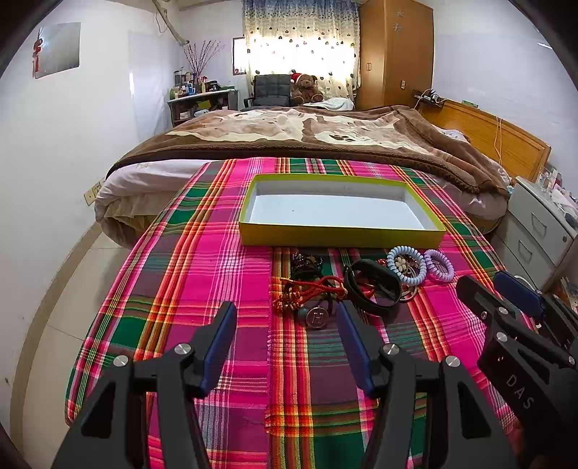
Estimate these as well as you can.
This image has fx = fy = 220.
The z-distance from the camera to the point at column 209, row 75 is 197.3 centimeters.
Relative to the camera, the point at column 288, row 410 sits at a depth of 13.3 centimeters.
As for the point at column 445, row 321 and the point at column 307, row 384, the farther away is the point at column 445, row 321.
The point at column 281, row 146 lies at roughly 61.6 centimeters from the camera.
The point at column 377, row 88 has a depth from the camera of 161.2 centimeters.
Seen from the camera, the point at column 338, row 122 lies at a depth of 128.1 centimeters.
